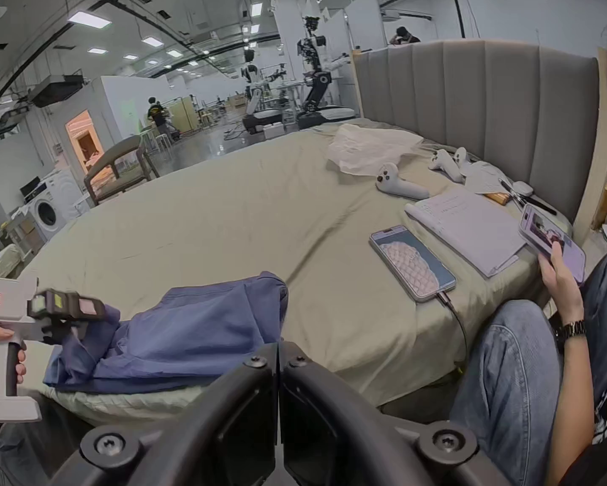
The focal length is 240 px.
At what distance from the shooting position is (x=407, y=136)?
2.071ft

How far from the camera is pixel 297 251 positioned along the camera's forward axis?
1.355ft

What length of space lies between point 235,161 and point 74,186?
308.9 centimetres

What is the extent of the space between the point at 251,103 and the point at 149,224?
3.99m

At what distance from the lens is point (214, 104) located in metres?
6.43

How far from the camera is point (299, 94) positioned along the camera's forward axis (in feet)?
14.29

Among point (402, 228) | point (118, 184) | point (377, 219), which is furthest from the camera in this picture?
point (118, 184)

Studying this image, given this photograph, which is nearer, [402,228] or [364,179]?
[402,228]

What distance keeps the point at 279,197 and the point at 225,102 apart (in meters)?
7.60

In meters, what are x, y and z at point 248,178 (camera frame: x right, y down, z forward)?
(-0.177, -0.211, 0.745)

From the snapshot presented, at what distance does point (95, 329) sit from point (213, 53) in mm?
8605

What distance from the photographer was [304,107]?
2.61m

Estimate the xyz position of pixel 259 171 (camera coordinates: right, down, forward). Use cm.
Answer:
(-14.4, -24.0, 77.5)

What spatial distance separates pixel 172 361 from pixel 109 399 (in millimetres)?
137

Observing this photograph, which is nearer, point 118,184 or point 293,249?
point 293,249

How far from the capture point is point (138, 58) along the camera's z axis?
16.147 feet

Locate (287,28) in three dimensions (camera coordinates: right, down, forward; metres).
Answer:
(-0.241, -5.282, 4.353)

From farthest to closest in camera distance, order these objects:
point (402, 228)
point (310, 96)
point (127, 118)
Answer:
point (127, 118), point (310, 96), point (402, 228)

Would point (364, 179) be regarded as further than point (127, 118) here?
No

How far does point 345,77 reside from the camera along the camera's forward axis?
3360 millimetres

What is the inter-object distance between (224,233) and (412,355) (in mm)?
425

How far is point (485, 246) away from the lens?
0.33 meters

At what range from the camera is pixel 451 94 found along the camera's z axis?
0.55 meters
